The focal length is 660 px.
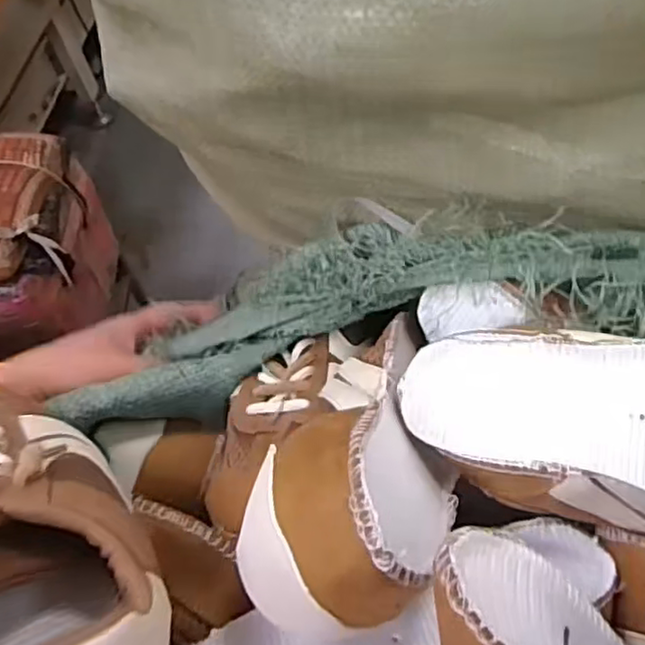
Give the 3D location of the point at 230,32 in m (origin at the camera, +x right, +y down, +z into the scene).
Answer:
(-0.044, -0.142, 0.312)

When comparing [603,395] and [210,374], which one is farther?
[210,374]

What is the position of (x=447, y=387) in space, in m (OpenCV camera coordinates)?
(0.060, 0.029, 0.308)

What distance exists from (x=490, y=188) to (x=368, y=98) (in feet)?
0.299

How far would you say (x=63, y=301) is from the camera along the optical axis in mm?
1196

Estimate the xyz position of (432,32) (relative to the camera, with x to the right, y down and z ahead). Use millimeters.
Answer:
(49, -128, 274)

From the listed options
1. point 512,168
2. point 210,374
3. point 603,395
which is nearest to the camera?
point 603,395

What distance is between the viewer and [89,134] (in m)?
2.261

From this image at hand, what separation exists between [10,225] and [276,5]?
0.947m

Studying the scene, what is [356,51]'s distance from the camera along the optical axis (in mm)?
288

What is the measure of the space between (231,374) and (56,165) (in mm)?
1007

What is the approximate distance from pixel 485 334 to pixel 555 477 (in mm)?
71

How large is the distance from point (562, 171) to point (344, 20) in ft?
0.483

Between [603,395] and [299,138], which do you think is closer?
[603,395]

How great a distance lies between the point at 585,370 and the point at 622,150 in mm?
128

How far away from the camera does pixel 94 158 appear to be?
229.5 centimetres

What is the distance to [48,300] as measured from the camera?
3.763 feet

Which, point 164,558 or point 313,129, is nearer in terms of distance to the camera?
point 164,558

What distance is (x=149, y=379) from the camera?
1.269 feet

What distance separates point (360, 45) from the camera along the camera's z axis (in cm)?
28.6

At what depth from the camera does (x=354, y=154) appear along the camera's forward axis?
369 millimetres

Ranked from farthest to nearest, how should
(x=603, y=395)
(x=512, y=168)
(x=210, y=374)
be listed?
(x=210, y=374)
(x=512, y=168)
(x=603, y=395)

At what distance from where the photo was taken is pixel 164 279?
71.66 inches
